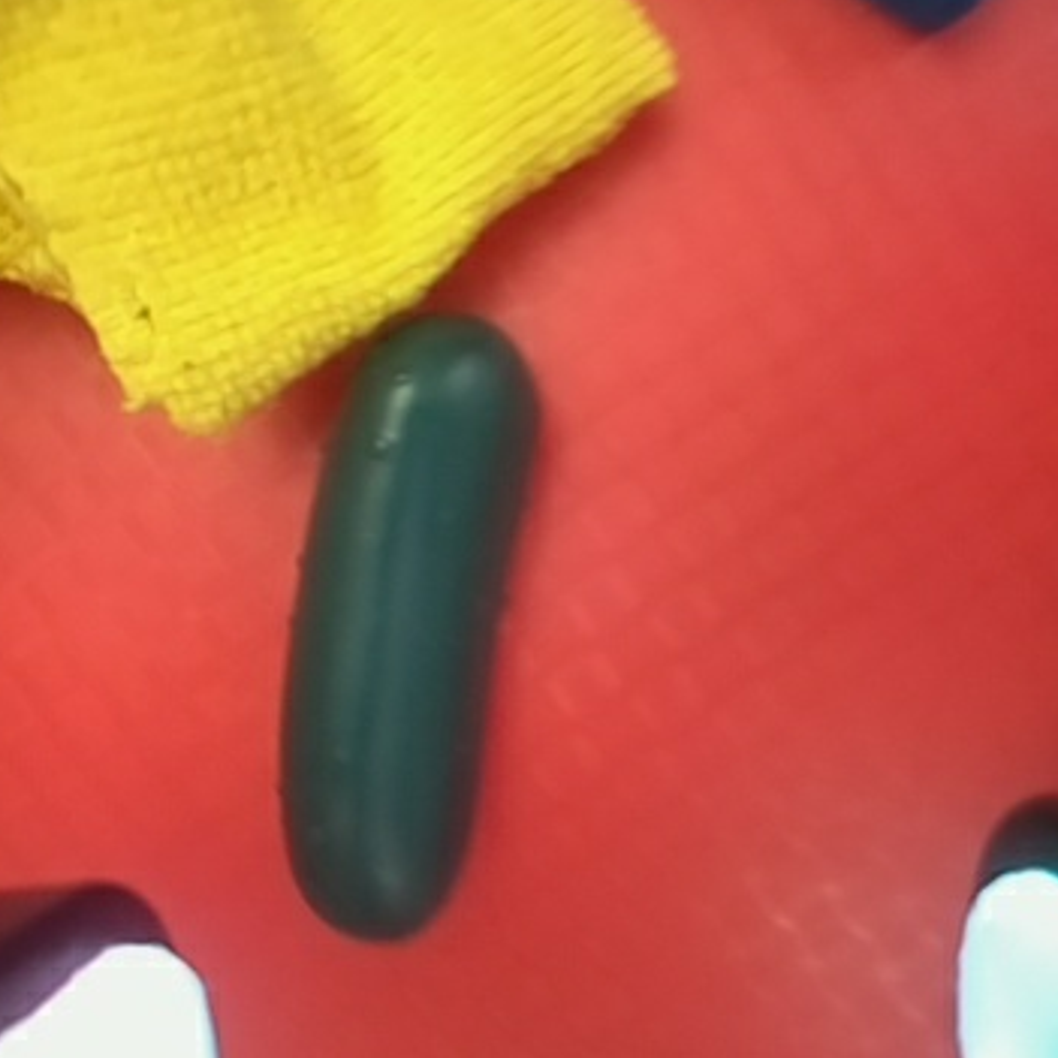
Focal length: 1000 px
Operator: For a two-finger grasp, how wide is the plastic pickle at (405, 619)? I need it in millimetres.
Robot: That'd be about 23 millimetres.
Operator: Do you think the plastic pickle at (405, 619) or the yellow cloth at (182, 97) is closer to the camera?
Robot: Closer: the yellow cloth
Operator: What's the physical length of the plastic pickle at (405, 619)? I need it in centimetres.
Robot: Approximately 7.5 centimetres.
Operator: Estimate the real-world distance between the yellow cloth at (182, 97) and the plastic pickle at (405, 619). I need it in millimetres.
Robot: approx 58 millimetres
